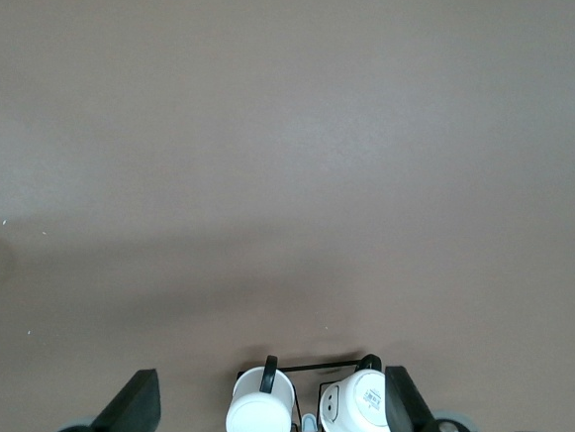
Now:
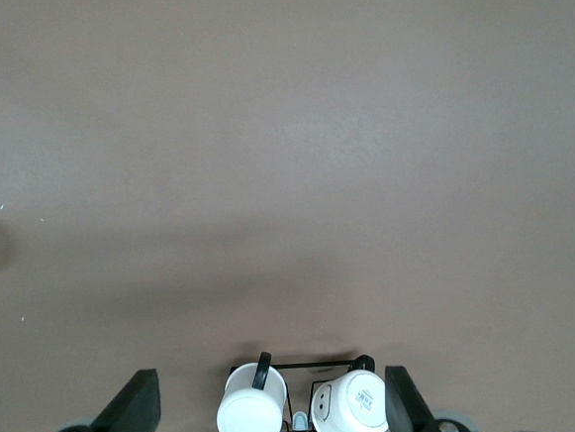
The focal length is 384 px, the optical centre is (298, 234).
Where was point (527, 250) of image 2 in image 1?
[528, 242]
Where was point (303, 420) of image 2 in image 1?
[312, 422]
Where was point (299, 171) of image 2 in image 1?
[297, 174]
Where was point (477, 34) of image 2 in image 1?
[469, 29]
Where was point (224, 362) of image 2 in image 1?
[231, 367]
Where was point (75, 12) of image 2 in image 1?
[69, 26]
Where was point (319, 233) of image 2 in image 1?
[320, 234]
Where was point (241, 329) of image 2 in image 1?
[247, 333]
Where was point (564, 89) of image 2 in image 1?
[559, 80]
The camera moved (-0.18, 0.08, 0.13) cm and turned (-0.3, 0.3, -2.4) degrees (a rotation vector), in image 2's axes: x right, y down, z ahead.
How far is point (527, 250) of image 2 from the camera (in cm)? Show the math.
Match in image 1: (528, 242)
Lens distortion: small
Without the rotation = (528, 242) rotated by (0.3, -0.3, 2.4) degrees = (525, 250)
Shift in x = 525 - 527 = -2 px, too small to triangulate
Depth ≈ 62.1 cm
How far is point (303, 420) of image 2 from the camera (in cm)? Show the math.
Match in image 1: (312, 422)
Lens distortion: small
Without the rotation = (312, 422) rotated by (0.3, -0.3, 2.4) degrees = (302, 420)
Shift in x = 302 - 303 = -1 px, too small to triangulate
Depth ≈ 51.7 cm
